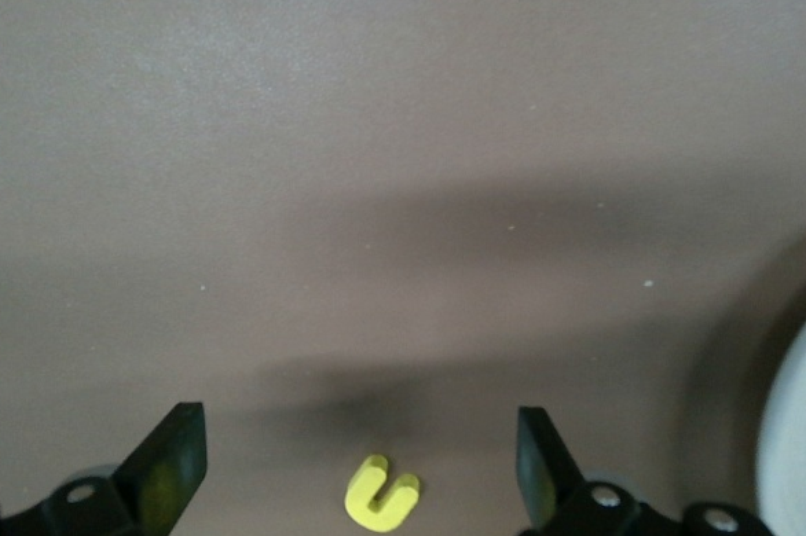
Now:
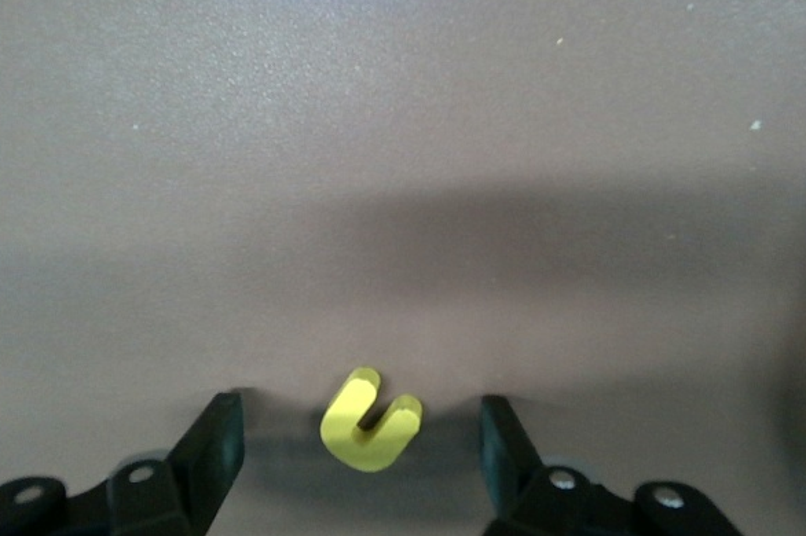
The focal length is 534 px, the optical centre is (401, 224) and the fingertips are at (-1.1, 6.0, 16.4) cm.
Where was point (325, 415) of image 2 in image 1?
[348, 492]
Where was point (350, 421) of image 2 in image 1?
[366, 496]
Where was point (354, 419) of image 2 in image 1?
[370, 495]
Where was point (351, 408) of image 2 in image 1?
[367, 488]
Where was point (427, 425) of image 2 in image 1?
[423, 494]
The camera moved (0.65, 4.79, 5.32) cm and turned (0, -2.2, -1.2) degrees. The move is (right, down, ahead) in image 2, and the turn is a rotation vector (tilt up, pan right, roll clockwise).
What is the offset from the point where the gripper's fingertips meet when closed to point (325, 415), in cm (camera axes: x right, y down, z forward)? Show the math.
Same point in image 1: (348, 492)
Lens distortion: small
Without the rotation = (348, 492) rotated by (0, 2.2, 1.2) degrees = (363, 490)
Shift in y = 490 - 415 = 75 px
Pixels from centre = 490 - 224 = 266 px
Depth = (focal length * move down - pixels from centre * move ahead) / shift = (534 * 4.79 - 266 * 5.32) / 75 = (2557.86 - 1415.12) / 75 = 1142.74 / 75 = 15.2 cm
Right of the camera = (x - centre x) * depth / focal length = (325 - 401) * 15.2 / 534 = -2.2 cm
Down from the camera = (y - centre y) * depth / focal length = (415 - 224) * 15.2 / 534 = 5.4 cm
From the fingertips = (right, down, depth) - fingertips = (-2.2, 5.4, 15.2) - (-1.1, 6.0, 16.4) = (-1.1, -0.6, -1.2) cm
Would the fingertips close on that exact spot? yes
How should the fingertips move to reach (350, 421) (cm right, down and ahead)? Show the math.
Same point in image 1: (366, 496)
Lens distortion: small
Without the rotation = (366, 496) rotated by (0, 2.2, 1.2) degrees = (381, 495)
Shift in y = 495 - 421 = 74 px
Pixels from centre = 495 - 224 = 271 px
Depth = (focal length * move down - pixels from centre * move ahead) / shift = (534 * 4.79 - 271 * 5.32) / 74 = (2557.86 - 1441.72) / 74 = 1116.14 / 74 = 15.1 cm
Right of the camera = (x - centre x) * depth / focal length = (350 - 401) * 15.1 / 534 = -1.4 cm
Down from the camera = (y - centre y) * depth / focal length = (421 - 224) * 15.1 / 534 = 5.6 cm
From the fingertips = (right, down, depth) - fingertips = (-1.4, 5.6, 15.1) - (-1.1, 6.0, 16.4) = (-0.3, -0.4, -1.3) cm
Would the fingertips close on that exact spot? yes
